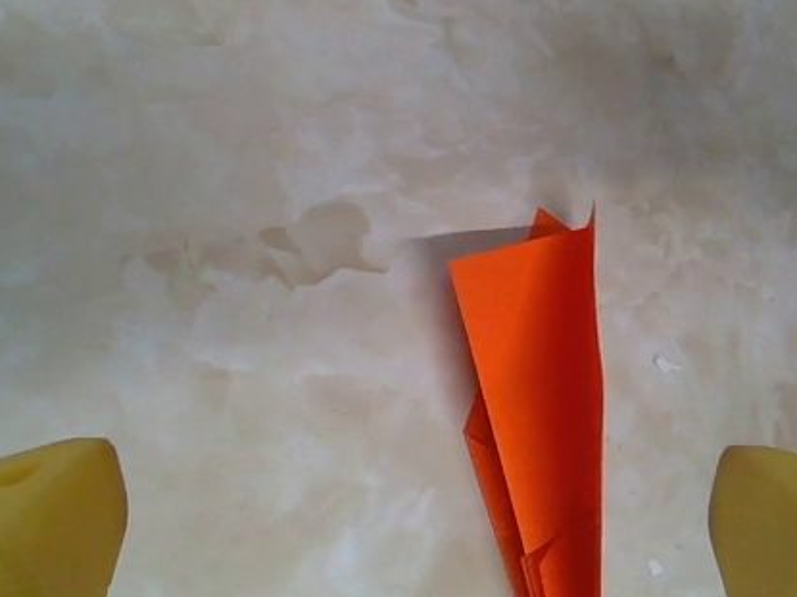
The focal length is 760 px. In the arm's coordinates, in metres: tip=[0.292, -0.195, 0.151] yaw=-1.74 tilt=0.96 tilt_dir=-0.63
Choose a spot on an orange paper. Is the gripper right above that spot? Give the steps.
Orange paper: at (525, 294)
Going straight down, the gripper lands at: (141, 488)
Gap right in the image: about 0.124 m
Gap up in the image: about 0.069 m
Image right, in the arm's axes = (cos(yaw), sin(yaw)) = (cos(-1.74), sin(-1.74)) = (-0.168, -0.986)
Image up, in the arm's axes = (-sin(yaw), cos(yaw)) = (0.986, -0.168)
Move = gap right * image right + gap up * image up = 0.124 * (-0.168, -0.986) + 0.069 * (0.986, -0.168) = (0.047, -0.134) m
Goal = tip + move = (0.292, -0.195) + (0.047, -0.134) = (0.339, -0.329) m
Distance to move = sqrt(0.047^2 + (-0.134)^2) = 0.142 m
Lined up (within 0.02 m)? 0.142 >= 0.02, so no
